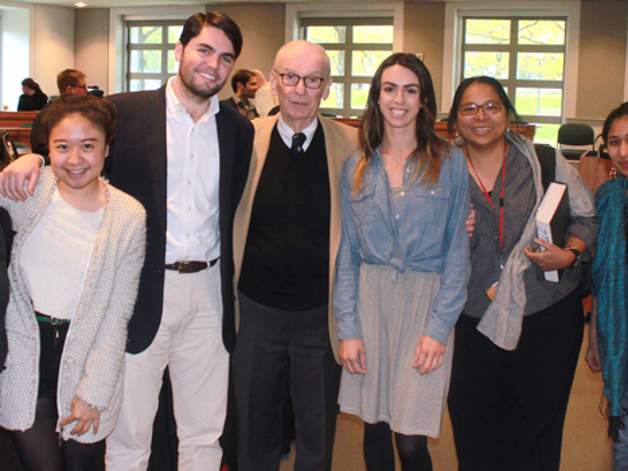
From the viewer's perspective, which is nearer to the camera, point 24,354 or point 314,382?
point 24,354

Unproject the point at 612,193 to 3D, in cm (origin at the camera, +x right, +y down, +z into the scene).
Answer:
(103, -15, 223)

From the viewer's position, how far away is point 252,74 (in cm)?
693

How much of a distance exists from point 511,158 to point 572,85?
1138 cm

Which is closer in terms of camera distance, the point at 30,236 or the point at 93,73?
the point at 30,236

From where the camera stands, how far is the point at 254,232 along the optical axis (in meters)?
2.12

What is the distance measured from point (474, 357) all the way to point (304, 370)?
0.58 m

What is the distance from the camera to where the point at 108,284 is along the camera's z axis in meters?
1.75

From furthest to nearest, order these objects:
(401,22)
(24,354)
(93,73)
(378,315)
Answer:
(93,73), (401,22), (378,315), (24,354)

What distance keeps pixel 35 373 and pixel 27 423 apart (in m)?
0.13

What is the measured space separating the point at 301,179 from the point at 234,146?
0.25 m

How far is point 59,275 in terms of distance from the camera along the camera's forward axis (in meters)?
1.73

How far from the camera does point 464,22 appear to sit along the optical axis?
13.0 metres

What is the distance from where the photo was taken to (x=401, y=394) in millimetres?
1951

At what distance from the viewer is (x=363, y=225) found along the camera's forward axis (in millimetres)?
1987

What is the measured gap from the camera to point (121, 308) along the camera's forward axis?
1.81 metres

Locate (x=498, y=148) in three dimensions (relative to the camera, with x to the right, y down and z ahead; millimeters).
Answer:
(624, -294, 2169)

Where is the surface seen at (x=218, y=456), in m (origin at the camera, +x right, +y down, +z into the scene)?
(-0.33, 0.76, 2.17)

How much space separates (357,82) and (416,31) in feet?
5.90

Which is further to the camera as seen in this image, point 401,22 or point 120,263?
point 401,22

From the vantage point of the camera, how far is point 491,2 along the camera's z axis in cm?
1240

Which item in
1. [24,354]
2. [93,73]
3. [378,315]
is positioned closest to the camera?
[24,354]

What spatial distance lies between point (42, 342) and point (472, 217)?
1.34m
